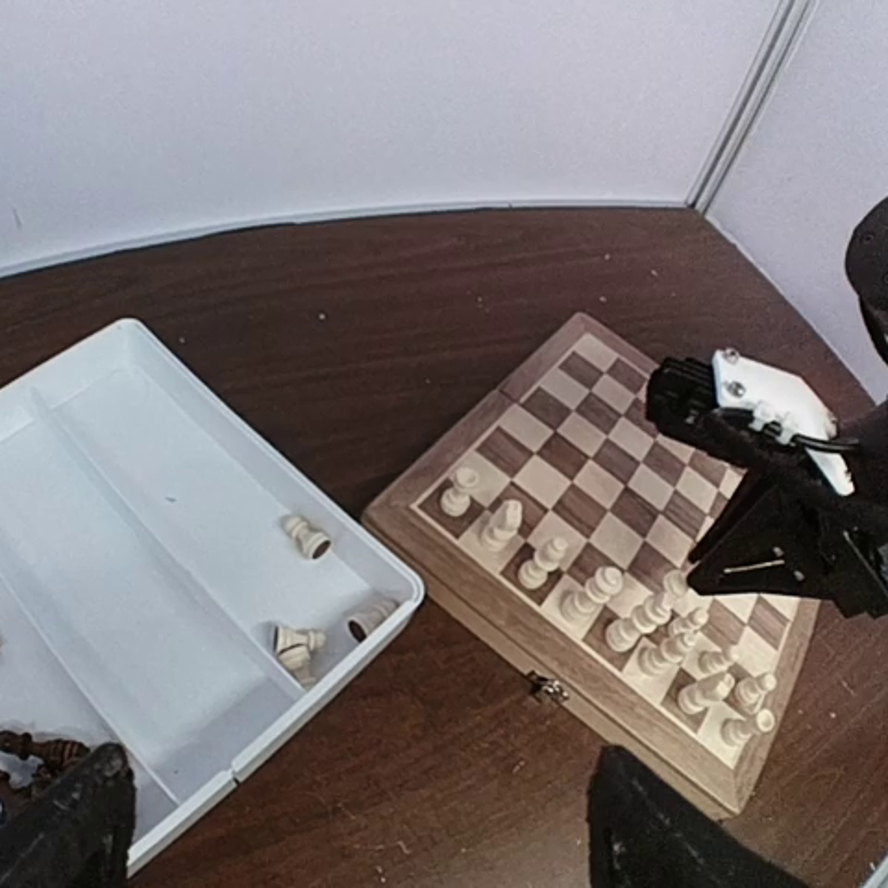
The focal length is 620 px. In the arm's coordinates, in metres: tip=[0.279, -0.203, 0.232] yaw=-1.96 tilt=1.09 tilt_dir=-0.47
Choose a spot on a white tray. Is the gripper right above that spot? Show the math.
White tray: at (91, 517)
Going straight down, the gripper lands at: (295, 844)
Gap right in the picture ≈ -0.132 m
Gap up in the picture ≈ 0.173 m
Picture right, in the arm's axes = (cos(yaw), sin(yaw)) = (cos(-1.96), sin(-1.96)) = (-0.379, -0.925)
Picture up, in the arm's axes = (-sin(yaw), cos(yaw)) = (0.925, -0.379)
Move = gap right × picture right + gap up × picture up = -0.132 × (-0.379, -0.925) + 0.173 × (0.925, -0.379) = (0.210, 0.057) m
New position = tip + move = (0.279, -0.203) + (0.210, 0.057) = (0.489, -0.146) m
Distance to move = √(0.210² + 0.057²) = 0.218 m
Lined up (within 0.02 m)? 0.218 ≥ 0.02, so no
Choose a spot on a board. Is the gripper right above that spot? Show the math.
Board: at (559, 439)
Going straight down, the gripper lands at: (295, 844)
Gap right in the picture ≈ 0.163 m
Gap up in the picture ≈ 0.248 m
Picture right, in the arm's axes = (cos(yaw), sin(yaw)) = (cos(-1.96), sin(-1.96)) = (-0.379, -0.925)
Picture up, in the arm's axes = (-sin(yaw), cos(yaw)) = (0.925, -0.379)
Move = gap right × picture right + gap up × picture up = 0.163 × (-0.379, -0.925) + 0.248 × (0.925, -0.379) = (0.168, -0.245) m
New position = tip + move = (0.279, -0.203) + (0.168, -0.245) = (0.447, -0.448) m
Distance to move = √(0.168² + (-0.245)²) = 0.297 m
Lined up (within 0.02 m)? 0.297 ≥ 0.02, so no
